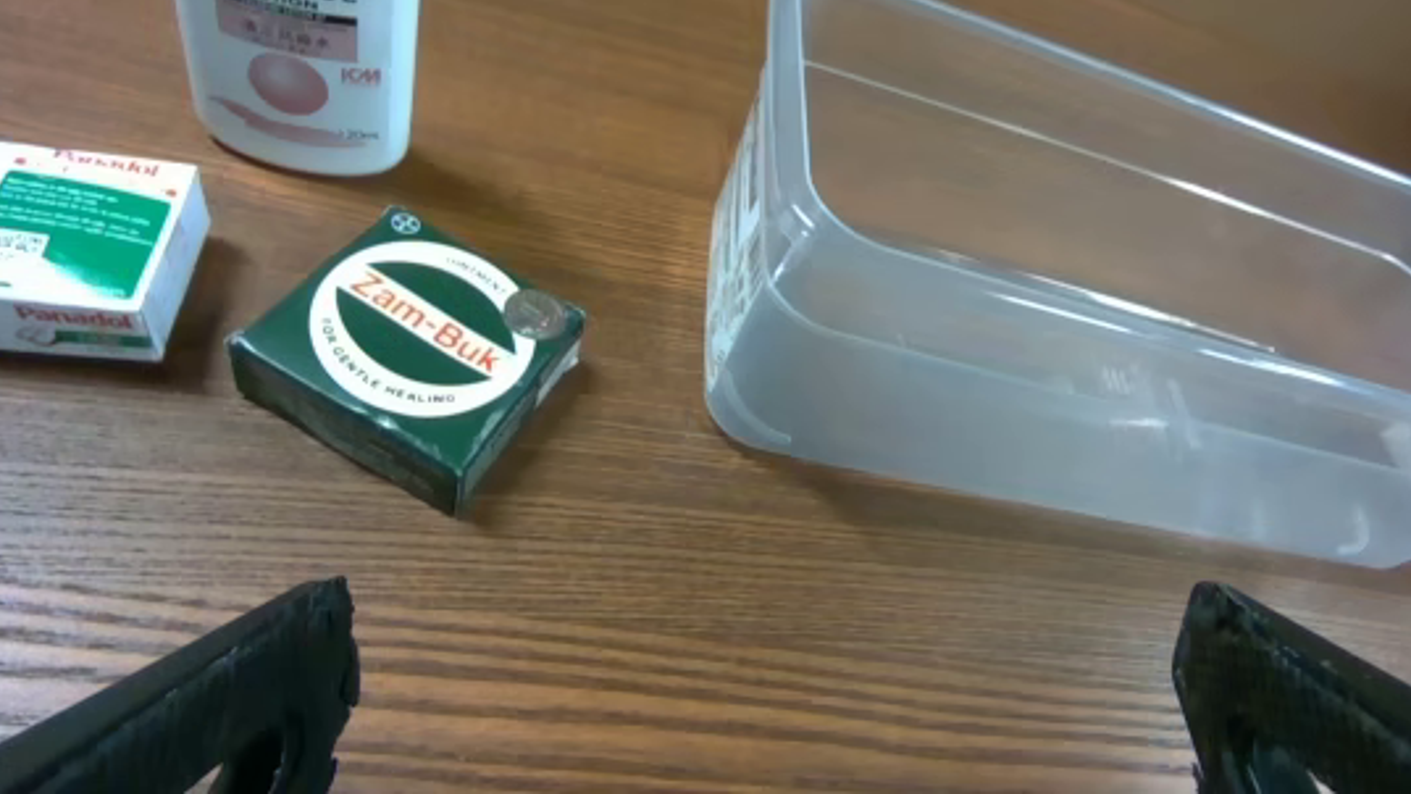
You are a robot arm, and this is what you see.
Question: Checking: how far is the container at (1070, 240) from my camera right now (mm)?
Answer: 363 millimetres, roughly.

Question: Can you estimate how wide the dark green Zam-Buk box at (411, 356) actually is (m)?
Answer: 0.065 metres, roughly.

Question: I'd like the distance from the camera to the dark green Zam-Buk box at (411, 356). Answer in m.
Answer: I'd say 0.216 metres.

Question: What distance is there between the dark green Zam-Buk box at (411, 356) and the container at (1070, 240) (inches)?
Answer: They're about 10.5 inches apart.

